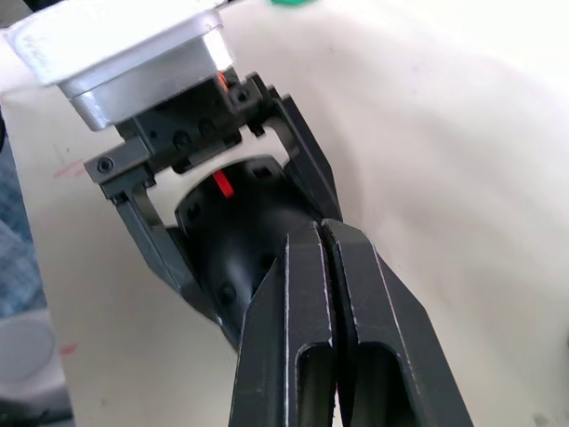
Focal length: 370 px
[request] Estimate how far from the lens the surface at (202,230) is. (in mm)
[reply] It's about 154 millimetres away.
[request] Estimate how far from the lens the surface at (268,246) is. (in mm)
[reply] It's about 140 millimetres away.
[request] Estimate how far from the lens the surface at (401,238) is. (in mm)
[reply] It's about 172 millimetres away.
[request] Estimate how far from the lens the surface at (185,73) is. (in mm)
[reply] It's about 103 millimetres away.
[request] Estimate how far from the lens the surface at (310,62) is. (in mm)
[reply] It's about 238 millimetres away.
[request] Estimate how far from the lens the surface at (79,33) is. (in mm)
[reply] It's about 83 millimetres away.
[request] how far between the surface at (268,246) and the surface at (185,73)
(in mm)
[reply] That's roughly 68 millimetres.
